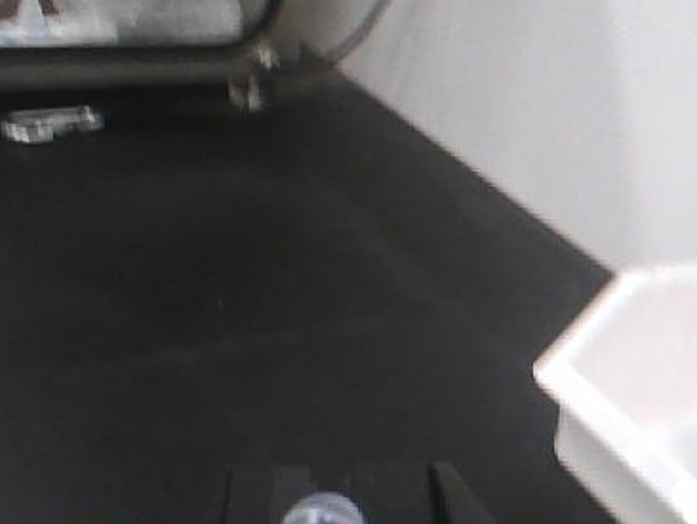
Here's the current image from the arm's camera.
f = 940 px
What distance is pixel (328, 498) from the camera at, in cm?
10 cm.

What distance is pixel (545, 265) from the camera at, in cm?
77 cm.

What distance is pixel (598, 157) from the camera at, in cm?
79 cm.

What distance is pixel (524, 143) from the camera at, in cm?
86 cm.

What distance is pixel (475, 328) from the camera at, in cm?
67 cm.

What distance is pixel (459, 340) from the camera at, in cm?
65 cm.

